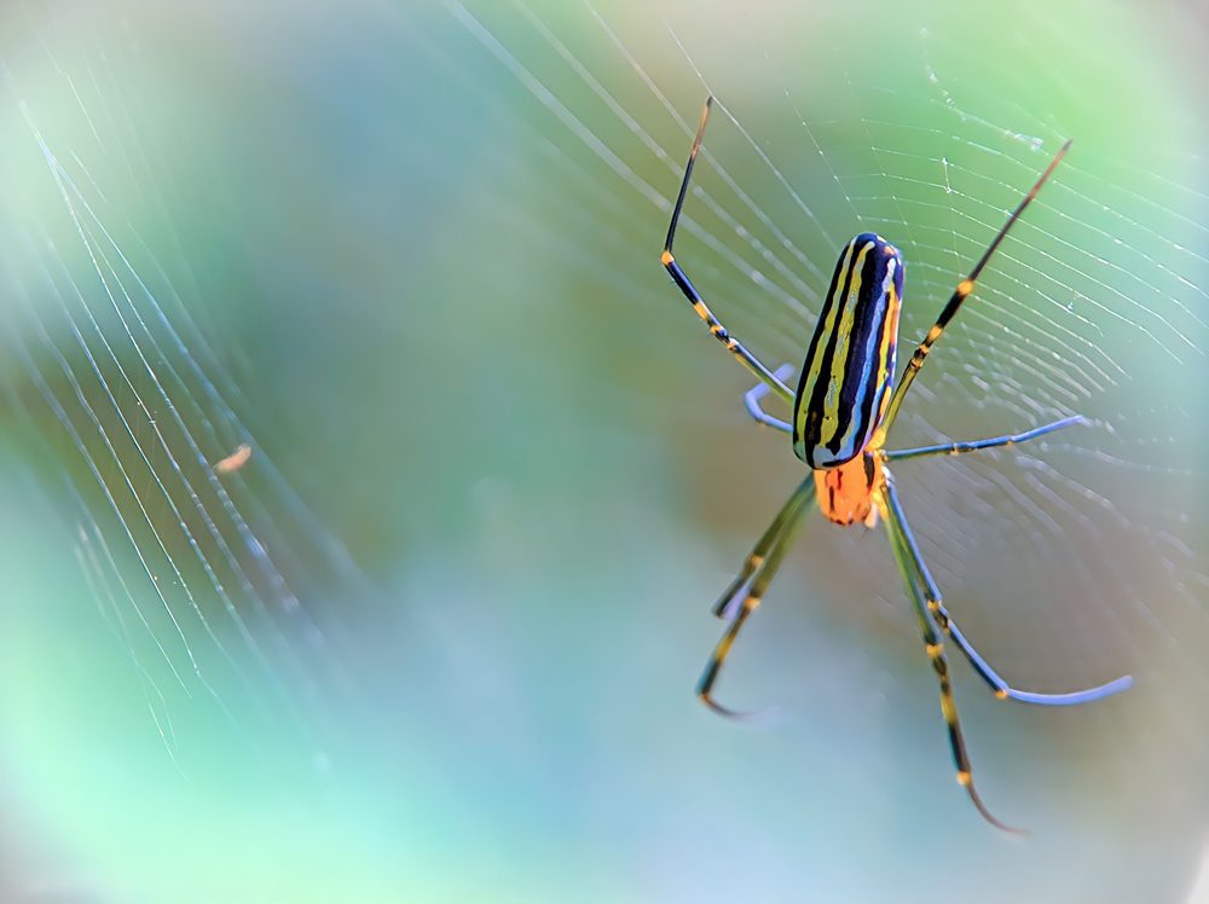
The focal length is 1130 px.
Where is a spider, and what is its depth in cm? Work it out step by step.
Pixel: (860, 453)
Edge pixels: (709, 103), (993, 822)
Apparent span = sqrt((993 - 709)^2 + (822 - 103)^2) = 773 px
True span: about 9.0 cm
Distance from the camera = focal length * true span / apparent span = 1130 * 9.0 / 773 = 13.2 cm
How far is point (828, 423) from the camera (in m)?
0.129
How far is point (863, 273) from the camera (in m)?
0.119
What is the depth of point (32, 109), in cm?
19.5
